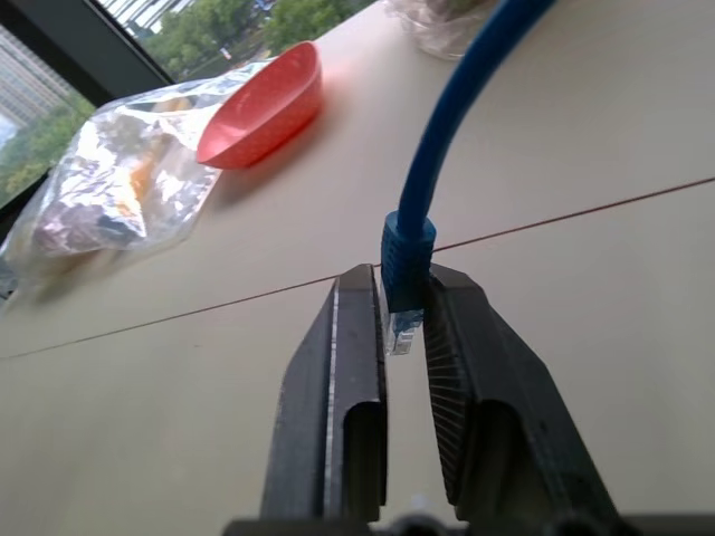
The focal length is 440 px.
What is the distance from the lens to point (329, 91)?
17.01 inches

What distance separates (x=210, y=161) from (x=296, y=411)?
1.390ft

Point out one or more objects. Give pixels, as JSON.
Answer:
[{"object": "blue Ethernet cable", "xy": [447, 124]}, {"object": "clear plug", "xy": [402, 333]}]

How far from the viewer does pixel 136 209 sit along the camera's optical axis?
47.8 centimetres

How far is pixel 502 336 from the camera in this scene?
0.07m

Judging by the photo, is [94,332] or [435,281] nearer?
[435,281]

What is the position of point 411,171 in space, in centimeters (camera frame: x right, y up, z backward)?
(1.0, 1.6, -7.4)

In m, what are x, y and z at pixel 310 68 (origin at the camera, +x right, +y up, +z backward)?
(-0.044, 0.206, -0.457)

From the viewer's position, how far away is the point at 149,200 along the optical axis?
0.48 meters

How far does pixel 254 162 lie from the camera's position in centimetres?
44.4

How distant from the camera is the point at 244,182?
0.43 m

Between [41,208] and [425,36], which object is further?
[41,208]

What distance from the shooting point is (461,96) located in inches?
2.59

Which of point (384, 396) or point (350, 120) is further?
point (350, 120)

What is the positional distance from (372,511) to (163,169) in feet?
1.66

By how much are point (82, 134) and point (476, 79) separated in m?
0.64

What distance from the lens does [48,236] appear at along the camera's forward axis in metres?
0.51

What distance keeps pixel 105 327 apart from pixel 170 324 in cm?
11.7
